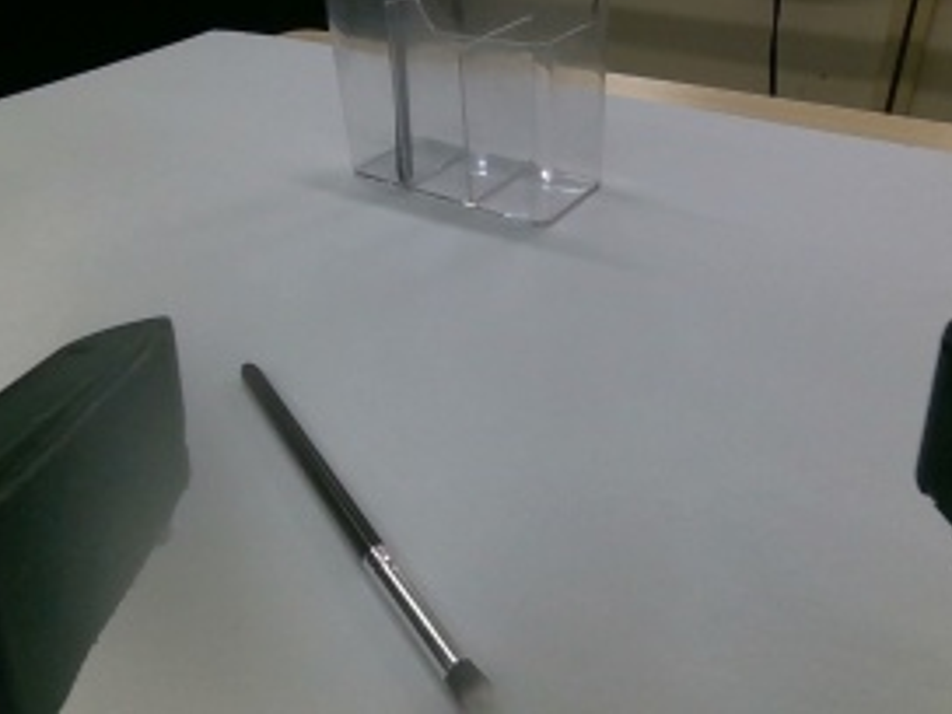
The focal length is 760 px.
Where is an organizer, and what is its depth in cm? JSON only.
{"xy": [477, 92], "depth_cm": 33.6}
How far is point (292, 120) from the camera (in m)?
0.493
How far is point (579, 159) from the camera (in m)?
0.359
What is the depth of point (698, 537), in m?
0.205
